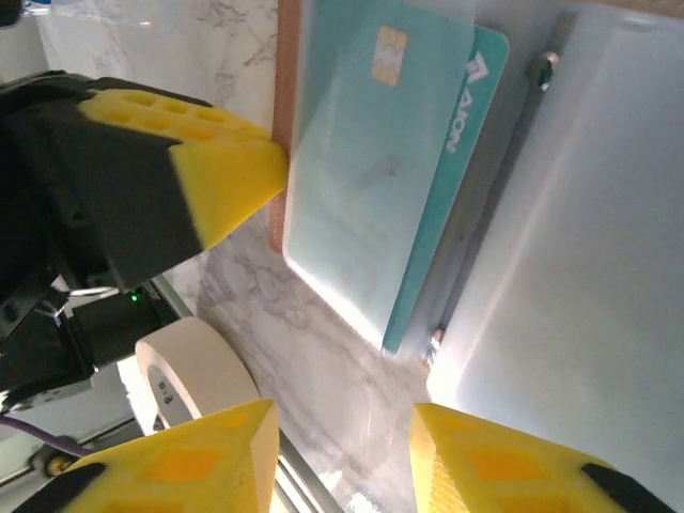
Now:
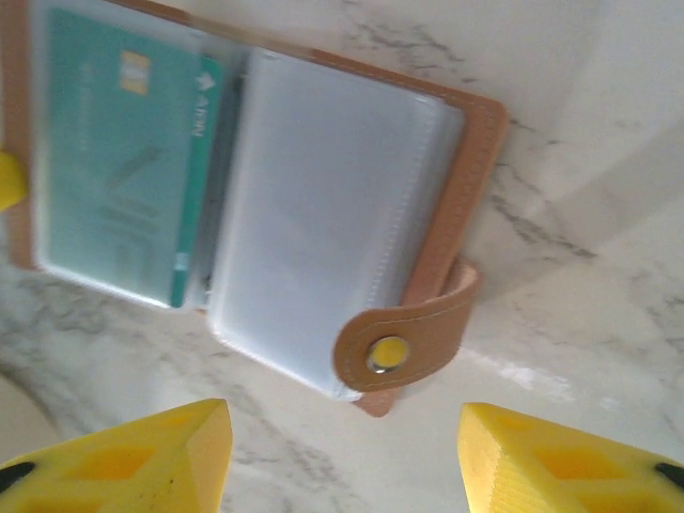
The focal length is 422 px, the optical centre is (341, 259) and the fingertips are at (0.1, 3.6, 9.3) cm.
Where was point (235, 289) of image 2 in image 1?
[482, 359]
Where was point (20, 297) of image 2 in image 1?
[236, 271]
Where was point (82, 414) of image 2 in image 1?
[281, 392]
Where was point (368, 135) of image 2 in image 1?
out of view
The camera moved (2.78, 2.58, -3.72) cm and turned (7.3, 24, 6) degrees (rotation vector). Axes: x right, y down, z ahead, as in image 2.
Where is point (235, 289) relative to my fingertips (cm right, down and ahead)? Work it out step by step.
Match in image 1: (482, 359)
Lens distortion: small
With the camera's turn undone = (482, 359) rotated by (-7.3, -24, -6) degrees = (314, 405)
Parallax in y = 405 − 289 = 116 px
Pixels from centre = 405 − 259 = 146 px
Depth = (focal length × move down − pixels from centre × move ahead) ÷ parallax = (422 × 2.58 − 146 × (-3.72)) ÷ 116 = (1088.76 − (-543.12)) ÷ 116 = 1631.88 ÷ 116 = 14.1 cm
Right of the camera = (x − centre x) × depth ÷ focal length = (235 − 341) × 14.1 ÷ 422 = -3.5 cm
Down from the camera = (y − centre y) × depth ÷ focal length = (289 − 259) × 14.1 ÷ 422 = 1.0 cm
From the fingertips = (right, down, depth) − fingertips = (-3.5, 1.0, 14.1) − (0.1, 3.6, 9.3) = (-3.6, -2.6, 4.8) cm
Between the fingers? no
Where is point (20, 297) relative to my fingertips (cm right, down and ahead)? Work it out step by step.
Match in image 1: (236, 271)
Lens distortion: small
With the camera's turn undone = (236, 271) rotated by (-7.3, -24, -6) degrees = (14, 360)
Parallax in y = 360 − 297 = 63 px
Pixels from centre = 360 − 259 = 101 px
Depth = (focal length × move down − pixels from centre × move ahead) ÷ parallax = (422 × 2.58 − 101 × (-3.72)) ÷ 63 = (1088.76 − (-375.72)) ÷ 63 = 1464.48 ÷ 63 = 23.2 cm
Right of the camera ≈ -17.9 cm
Down from the camera ≈ 2.1 cm
From the fingertips = (right, down, depth) − fingertips = (-17.9, 2.1, 23.2) − (0.1, 3.6, 9.3) = (-18.0, -1.5, 13.9) cm
Between the fingers? no
